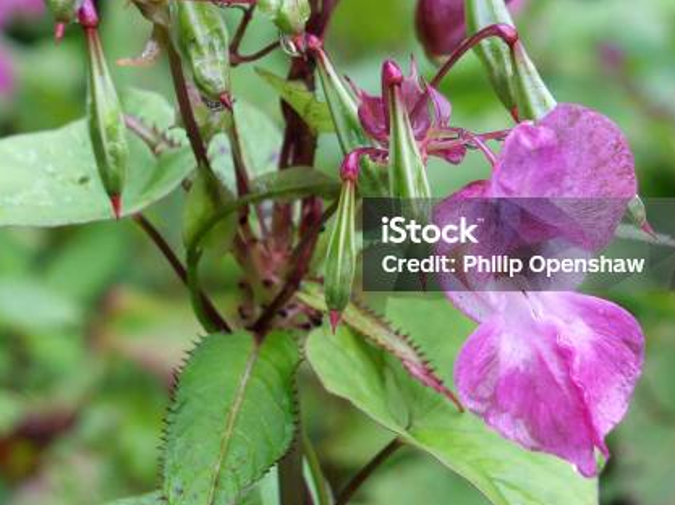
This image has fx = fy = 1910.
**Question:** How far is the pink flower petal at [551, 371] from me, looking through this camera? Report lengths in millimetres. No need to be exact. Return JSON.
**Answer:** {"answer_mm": 206}

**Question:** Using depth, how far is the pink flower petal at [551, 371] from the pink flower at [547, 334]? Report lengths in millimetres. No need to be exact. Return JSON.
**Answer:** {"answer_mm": 4}

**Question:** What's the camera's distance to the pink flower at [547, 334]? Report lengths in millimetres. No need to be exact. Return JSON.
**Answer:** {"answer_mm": 208}

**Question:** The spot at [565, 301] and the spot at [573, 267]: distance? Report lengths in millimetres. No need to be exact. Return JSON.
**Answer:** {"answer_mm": 5}

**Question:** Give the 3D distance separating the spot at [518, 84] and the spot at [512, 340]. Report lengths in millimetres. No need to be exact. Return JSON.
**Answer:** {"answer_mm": 29}

